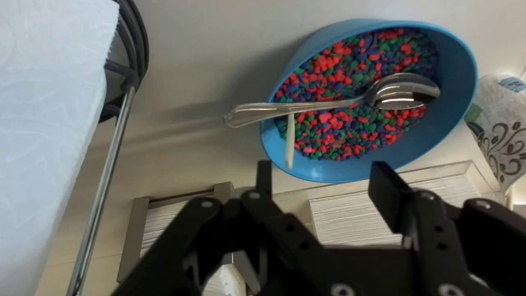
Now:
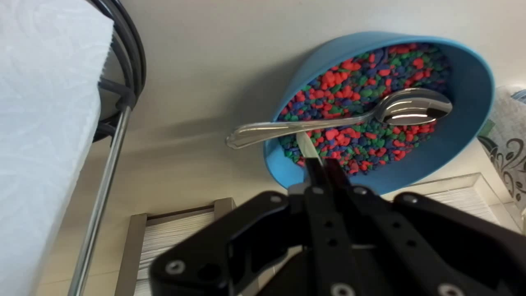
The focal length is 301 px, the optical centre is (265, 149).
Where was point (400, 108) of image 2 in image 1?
[390, 93]
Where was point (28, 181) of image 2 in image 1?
[47, 141]
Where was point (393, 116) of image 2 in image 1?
[382, 100]
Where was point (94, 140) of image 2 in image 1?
[100, 121]
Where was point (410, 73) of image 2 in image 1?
[399, 58]
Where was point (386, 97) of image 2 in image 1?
[376, 81]
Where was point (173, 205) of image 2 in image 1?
[174, 189]
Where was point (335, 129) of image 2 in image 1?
[328, 112]
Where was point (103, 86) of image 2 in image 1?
[109, 67]
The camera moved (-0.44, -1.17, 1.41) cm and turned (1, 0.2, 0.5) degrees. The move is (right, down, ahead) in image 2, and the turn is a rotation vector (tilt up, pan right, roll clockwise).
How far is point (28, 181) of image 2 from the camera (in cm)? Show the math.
Same point in image 1: (47, 141)
Lens distortion: small
With the camera's turn undone = (47, 141) rotated by (-1, -0.2, -0.5) degrees = (45, 148)
Disparity in y = 148 - 181 = -33 px
Pixels from centre = 148 - 149 = -1 px
Depth = (focal length · move down - pixels from centre · move ahead) / disparity = (301 · (-1.17) - (-1) · 1.41) / (-33) = (-352.17 - (-1.41)) / (-33) = -350.76 / (-33) = 10.6 cm
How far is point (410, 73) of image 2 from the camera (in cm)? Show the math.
Same point in image 1: (399, 58)
Lens distortion: small
With the camera's turn undone = (399, 58) rotated by (-1, -0.2, -0.5) degrees = (396, 63)
Disparity in x = 396 - 410 = -14 px
Pixels from centre = 396 - 265 = 131 px
Depth = (focal length · move right - pixels from centre · move ahead) / disparity = (301 · (-0.44) - 131 · 1.41) / (-14) = (-132.44 - 184.71) / (-14) = -317.15 / (-14) = 22.7 cm
